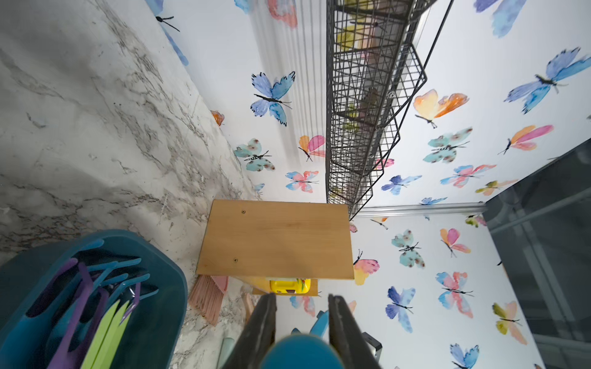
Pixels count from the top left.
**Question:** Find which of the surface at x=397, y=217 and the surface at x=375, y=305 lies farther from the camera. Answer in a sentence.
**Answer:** Of the surface at x=397, y=217 and the surface at x=375, y=305, the more remote from the camera is the surface at x=397, y=217.

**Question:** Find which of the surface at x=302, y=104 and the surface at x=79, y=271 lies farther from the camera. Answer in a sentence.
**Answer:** Of the surface at x=302, y=104 and the surface at x=79, y=271, the more remote from the camera is the surface at x=302, y=104.

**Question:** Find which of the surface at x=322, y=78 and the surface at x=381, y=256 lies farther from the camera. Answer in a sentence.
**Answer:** Of the surface at x=322, y=78 and the surface at x=381, y=256, the more remote from the camera is the surface at x=381, y=256.

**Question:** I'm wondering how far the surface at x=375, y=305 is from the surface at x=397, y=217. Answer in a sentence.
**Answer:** The segment joining the surface at x=397, y=217 and the surface at x=375, y=305 has a length of 34.5 cm.

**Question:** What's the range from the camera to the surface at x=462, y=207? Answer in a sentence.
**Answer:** The camera is separated from the surface at x=462, y=207 by 85.6 cm.

